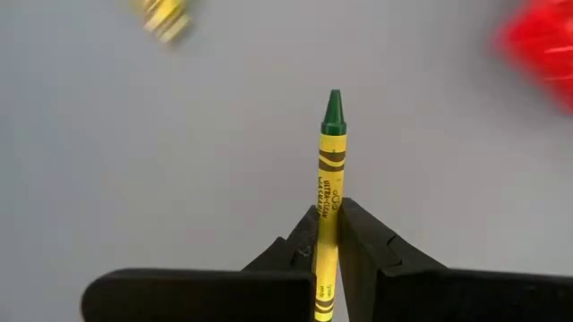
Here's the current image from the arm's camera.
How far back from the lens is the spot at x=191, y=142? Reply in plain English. From where the picture was taken, the spot at x=191, y=142 is about 18.7 centimeters away.
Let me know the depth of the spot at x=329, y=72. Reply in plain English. The photo places the spot at x=329, y=72 at a depth of 19.1 centimeters.
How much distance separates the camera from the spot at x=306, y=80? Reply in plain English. Looking through the camera, the spot at x=306, y=80 is about 19.0 centimeters away.
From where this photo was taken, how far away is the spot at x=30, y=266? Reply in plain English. Seen from the camera, the spot at x=30, y=266 lies at a depth of 18.3 centimeters.
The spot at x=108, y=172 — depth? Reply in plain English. From the viewpoint of this photo, the spot at x=108, y=172 is 18.4 centimeters away.
